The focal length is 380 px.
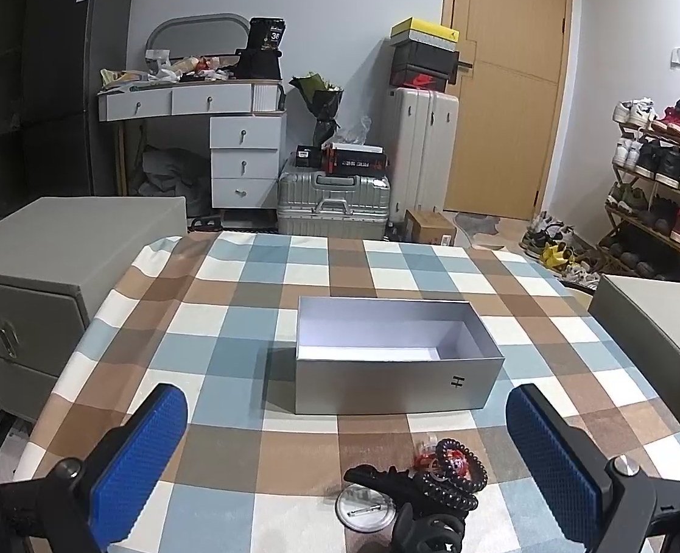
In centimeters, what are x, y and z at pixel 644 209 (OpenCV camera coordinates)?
(132.6, -30.1, 121.8)

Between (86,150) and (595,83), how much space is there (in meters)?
2.919

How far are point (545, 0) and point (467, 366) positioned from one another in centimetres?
258.7

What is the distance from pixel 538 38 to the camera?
1.781 metres

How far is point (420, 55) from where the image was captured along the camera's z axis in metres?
1.532

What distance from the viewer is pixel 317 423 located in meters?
0.303

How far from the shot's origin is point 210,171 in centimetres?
186.8

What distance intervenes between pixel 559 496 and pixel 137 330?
16.81 inches

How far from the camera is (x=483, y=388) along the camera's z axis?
12.29 inches

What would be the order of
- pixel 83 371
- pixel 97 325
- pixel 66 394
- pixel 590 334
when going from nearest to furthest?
1. pixel 66 394
2. pixel 83 371
3. pixel 97 325
4. pixel 590 334

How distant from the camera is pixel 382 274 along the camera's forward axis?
0.560m

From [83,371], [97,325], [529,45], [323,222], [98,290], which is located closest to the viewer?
[83,371]

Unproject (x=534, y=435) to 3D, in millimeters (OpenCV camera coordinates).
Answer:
(52, 43, 85)

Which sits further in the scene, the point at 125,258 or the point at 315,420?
the point at 125,258

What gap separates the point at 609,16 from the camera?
1.388 metres

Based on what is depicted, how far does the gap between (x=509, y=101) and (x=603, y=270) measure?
3.958ft

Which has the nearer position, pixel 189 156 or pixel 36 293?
pixel 36 293

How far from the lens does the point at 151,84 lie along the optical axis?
1.453m

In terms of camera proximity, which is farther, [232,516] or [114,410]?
[114,410]

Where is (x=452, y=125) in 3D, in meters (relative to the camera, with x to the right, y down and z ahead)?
(0.520, -0.705, 1.598)

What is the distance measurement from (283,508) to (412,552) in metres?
0.098

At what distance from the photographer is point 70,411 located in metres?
0.264

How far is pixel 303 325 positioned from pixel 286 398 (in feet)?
0.261
